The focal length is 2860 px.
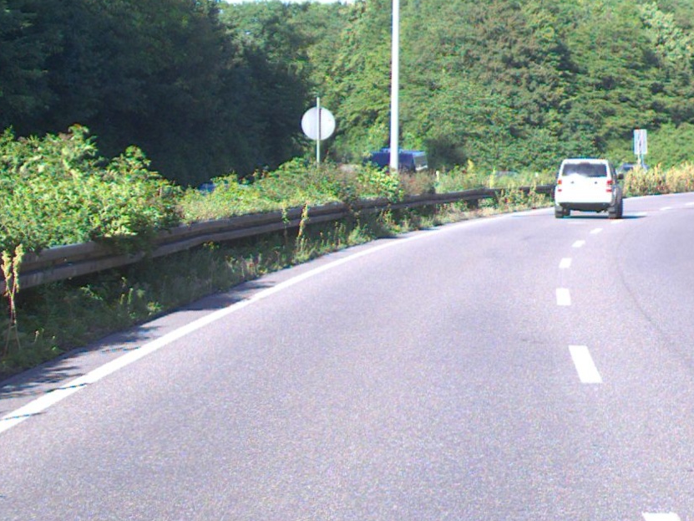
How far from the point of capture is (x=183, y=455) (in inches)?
602

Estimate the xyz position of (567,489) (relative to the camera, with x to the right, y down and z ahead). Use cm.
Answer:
(107, 110, 1387)

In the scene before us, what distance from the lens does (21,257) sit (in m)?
22.2

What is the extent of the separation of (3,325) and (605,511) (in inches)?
362

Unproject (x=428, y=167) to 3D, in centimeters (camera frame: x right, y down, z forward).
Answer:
(198, -227, 7043)

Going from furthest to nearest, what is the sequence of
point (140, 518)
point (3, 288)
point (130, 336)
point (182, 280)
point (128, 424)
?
point (182, 280) > point (130, 336) > point (3, 288) > point (128, 424) > point (140, 518)

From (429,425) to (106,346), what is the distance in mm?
6931

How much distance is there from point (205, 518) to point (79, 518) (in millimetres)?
545

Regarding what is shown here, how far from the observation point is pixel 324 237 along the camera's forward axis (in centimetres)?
4951

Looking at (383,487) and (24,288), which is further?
(24,288)

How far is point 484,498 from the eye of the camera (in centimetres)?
1351

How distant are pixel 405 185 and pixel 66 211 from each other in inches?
1496

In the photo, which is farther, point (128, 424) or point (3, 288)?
point (3, 288)

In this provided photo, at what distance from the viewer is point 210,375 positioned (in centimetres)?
2091

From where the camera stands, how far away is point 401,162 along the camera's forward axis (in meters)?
67.6

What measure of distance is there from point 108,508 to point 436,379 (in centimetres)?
792

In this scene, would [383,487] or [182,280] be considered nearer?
[383,487]

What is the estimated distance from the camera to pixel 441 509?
1308 centimetres

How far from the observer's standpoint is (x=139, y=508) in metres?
12.9

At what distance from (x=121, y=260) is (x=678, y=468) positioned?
549 inches

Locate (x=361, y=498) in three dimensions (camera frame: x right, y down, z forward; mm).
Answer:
(68, 1105, 13457)

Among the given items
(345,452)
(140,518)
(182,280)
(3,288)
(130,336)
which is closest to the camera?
(140,518)

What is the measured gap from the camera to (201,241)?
34.4m
